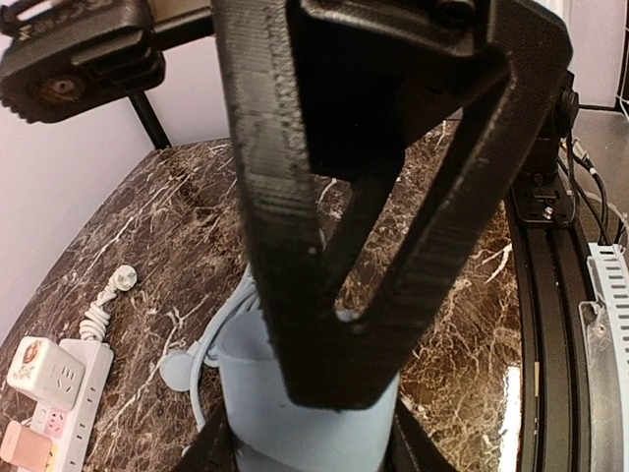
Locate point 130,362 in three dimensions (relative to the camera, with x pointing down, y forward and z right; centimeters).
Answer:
(13.5, 31.4, -19.1)

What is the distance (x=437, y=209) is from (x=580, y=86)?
65.9cm

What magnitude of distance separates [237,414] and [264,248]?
0.047 m

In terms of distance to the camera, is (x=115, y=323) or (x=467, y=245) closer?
(x=467, y=245)

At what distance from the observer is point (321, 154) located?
0.115m

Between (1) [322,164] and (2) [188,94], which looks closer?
(1) [322,164]

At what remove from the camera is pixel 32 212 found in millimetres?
484

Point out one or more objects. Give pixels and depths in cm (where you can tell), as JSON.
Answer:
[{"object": "coiled white cable", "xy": [99, 315]}, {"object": "pale blue plug", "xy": [305, 423], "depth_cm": 6.6}]

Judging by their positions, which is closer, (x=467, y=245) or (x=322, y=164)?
(x=467, y=245)

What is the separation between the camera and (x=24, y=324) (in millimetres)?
409

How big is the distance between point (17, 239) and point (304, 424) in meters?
0.653

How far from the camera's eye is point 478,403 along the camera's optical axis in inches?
8.15

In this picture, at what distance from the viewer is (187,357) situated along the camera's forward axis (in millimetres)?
272

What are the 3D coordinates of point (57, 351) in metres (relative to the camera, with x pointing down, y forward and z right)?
(0.108, 0.247, -0.236)

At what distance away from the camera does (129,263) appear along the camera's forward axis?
440mm

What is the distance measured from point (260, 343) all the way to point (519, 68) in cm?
7.5

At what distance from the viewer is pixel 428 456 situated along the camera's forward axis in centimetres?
6.2

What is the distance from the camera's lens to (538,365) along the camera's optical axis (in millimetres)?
210
